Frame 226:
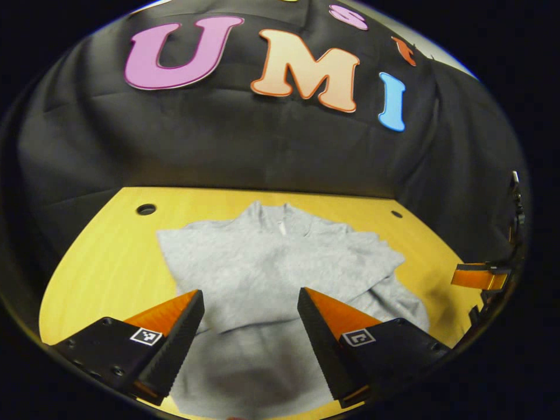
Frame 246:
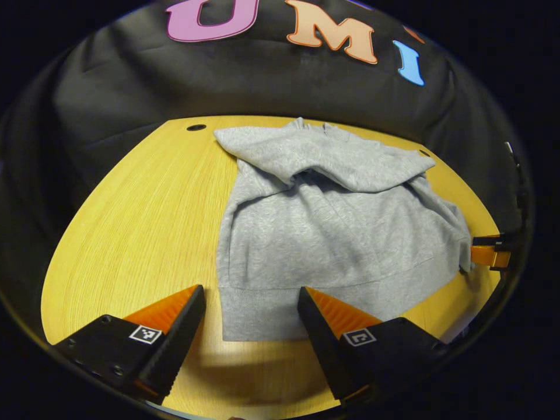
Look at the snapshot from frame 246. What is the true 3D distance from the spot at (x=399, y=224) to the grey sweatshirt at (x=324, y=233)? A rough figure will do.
roughly 11 centimetres
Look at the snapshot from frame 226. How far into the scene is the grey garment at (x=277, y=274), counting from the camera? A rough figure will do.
I'd estimate 23 centimetres.
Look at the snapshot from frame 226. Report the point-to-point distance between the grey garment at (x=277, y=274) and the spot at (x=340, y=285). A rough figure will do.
The distance is about 9 centimetres.
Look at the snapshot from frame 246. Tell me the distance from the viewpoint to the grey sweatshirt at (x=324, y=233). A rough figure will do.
The camera is 19 centimetres from the grey sweatshirt at (x=324, y=233).
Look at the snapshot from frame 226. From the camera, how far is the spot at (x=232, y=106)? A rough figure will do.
Somewhere near 39 centimetres.
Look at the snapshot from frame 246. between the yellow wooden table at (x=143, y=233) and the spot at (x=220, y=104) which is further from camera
The spot at (x=220, y=104) lies farther out.
